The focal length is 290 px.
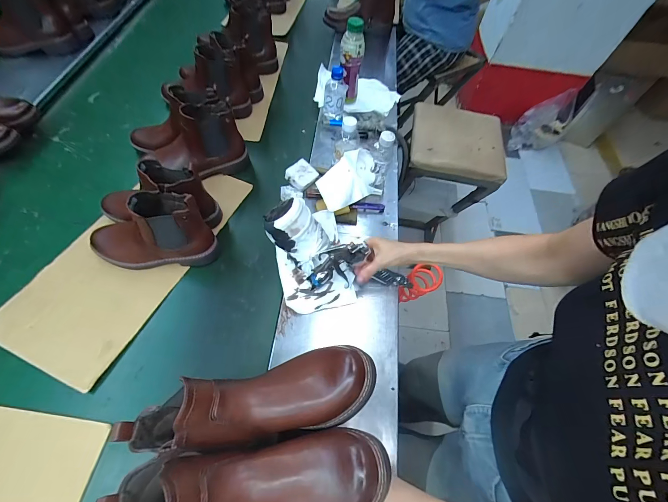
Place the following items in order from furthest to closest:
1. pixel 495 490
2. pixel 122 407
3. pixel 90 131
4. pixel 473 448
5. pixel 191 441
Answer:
pixel 90 131 → pixel 122 407 → pixel 473 448 → pixel 495 490 → pixel 191 441

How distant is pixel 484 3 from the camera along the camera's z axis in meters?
2.012

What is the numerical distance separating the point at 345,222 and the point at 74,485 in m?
0.639

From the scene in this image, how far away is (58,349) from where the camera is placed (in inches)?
20.39

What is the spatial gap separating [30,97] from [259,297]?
3.804 feet

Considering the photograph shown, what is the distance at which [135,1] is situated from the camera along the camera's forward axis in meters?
1.149

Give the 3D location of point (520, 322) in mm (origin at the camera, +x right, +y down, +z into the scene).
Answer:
(947, 365, 1478)

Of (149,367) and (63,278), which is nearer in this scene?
(149,367)

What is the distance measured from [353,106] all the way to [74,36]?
0.901 meters

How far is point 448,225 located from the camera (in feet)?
5.833

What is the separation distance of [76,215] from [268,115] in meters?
0.583

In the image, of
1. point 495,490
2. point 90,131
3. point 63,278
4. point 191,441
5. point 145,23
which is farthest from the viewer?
point 145,23

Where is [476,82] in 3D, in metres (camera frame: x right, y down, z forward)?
(0.921, -1.086, 1.879)

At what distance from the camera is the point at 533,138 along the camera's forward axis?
7.050 feet

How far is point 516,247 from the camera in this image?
433 mm

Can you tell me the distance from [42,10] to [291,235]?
1102 mm

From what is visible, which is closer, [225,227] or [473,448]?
[473,448]

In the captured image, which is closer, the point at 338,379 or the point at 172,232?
the point at 338,379

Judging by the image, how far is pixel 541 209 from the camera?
2.014m

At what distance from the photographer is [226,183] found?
74.1cm

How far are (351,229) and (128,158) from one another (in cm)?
60.4

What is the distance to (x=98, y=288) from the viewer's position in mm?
573

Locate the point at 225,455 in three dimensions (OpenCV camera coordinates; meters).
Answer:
(-0.114, 0.214, 0.305)
